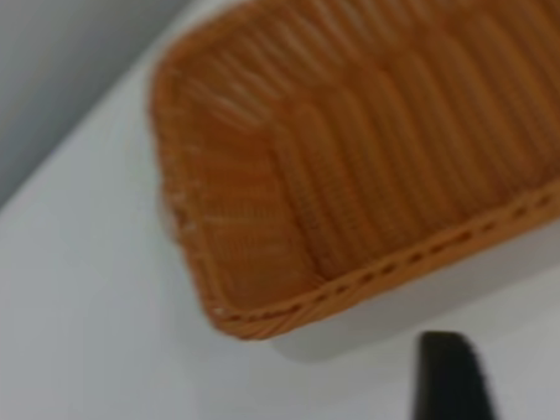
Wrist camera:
The surface at <219, 254> sits 440 mm from the camera.
The surface at <84, 345> sits 534 mm from the camera.
The surface at <217, 363> sits 490 mm from the camera.
The surface at <122, 160> sits 558 mm from the camera.
The surface at <436, 283> sits 443 mm from the camera.
The surface at <307, 114> sits 495 mm from the camera.
The estimated depth of the surface at <373, 120> from the camera is 477 mm.
The distance of the surface at <373, 120> from the surface at <122, 160> is about 193 mm.
